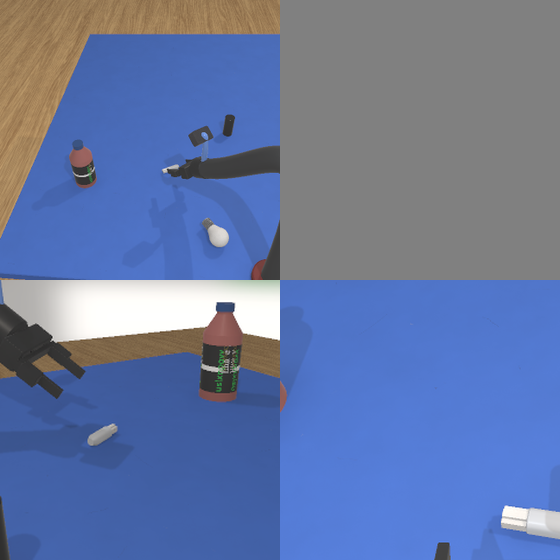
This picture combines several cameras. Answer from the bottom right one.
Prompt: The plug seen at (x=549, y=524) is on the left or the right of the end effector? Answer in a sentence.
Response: From the hand's current position, the plug seen at (x=549, y=524) is to the right.

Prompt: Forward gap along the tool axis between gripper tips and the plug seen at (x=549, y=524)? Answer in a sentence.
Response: Depth-wise, along the approach, the plug seen at (x=549, y=524) lies in front of the fingers by 0.065 m.

